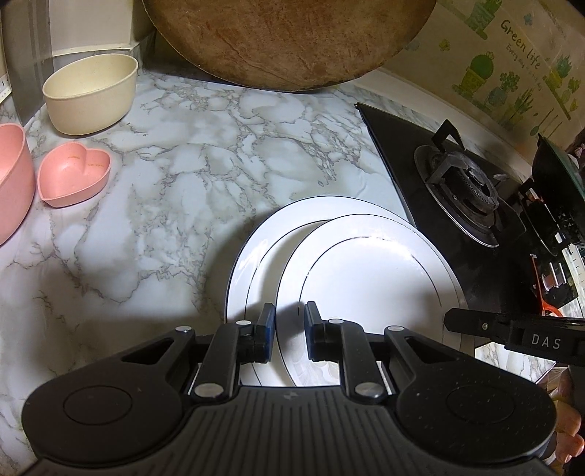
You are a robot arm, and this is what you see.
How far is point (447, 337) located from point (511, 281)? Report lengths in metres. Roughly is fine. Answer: roughly 0.24 metres
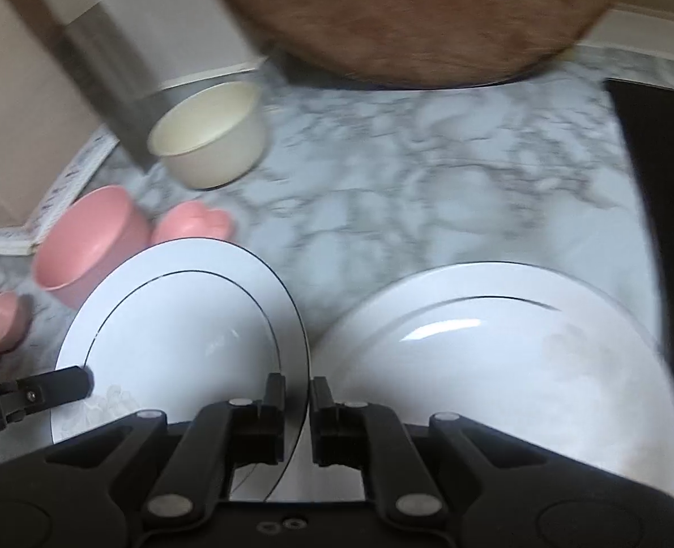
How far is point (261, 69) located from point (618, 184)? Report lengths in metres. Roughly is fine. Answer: roughly 0.36 metres
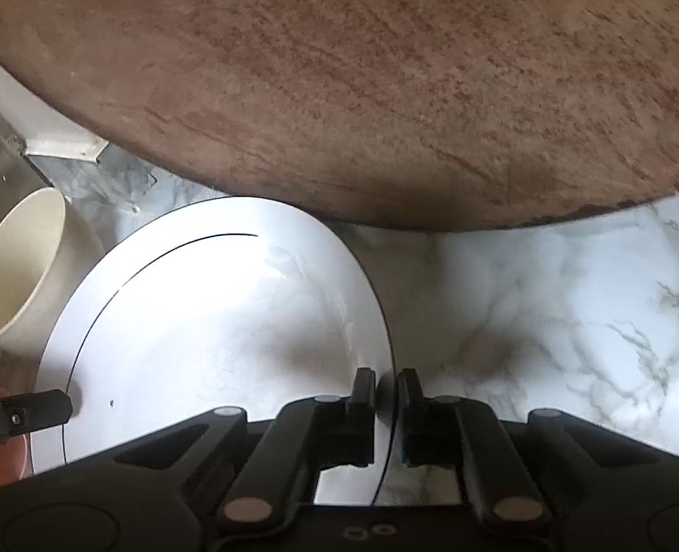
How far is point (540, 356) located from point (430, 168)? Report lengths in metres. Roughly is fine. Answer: roughly 0.09 metres
